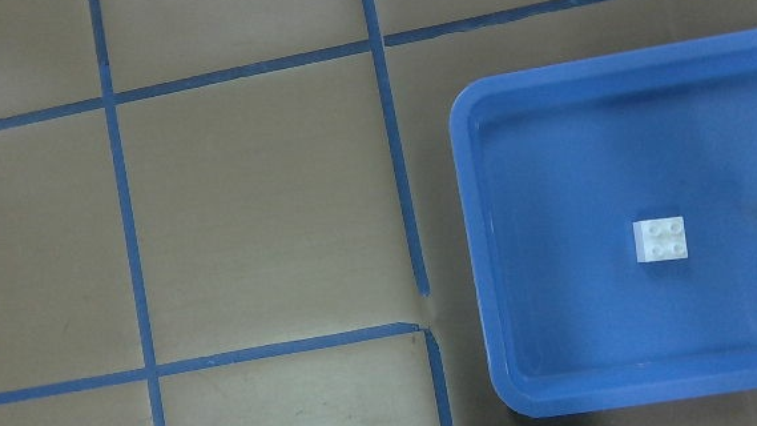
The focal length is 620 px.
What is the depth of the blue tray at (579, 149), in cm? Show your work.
Actual size ≈ 26.5 cm
Edges: (618, 54), (667, 398)
Size in the image = sqrt((667 - 618)^2 + (398 - 54)^2) = 347 px
Depth = focal length * actual size / size in the image = 620 * 26.5 / 347 = 47.3 cm
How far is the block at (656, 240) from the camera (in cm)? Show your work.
Actual size ≈ 3.9 cm
Edges: (634, 243), (686, 236)
Size in the image = sqrt((686 - 634)^2 + (243 - 236)^2) = 52 px
Depth = focal length * actual size / size in the image = 620 * 3.9 / 52 = 46.5 cm
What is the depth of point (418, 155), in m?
0.517
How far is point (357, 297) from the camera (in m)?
0.516
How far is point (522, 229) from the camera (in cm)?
50.7
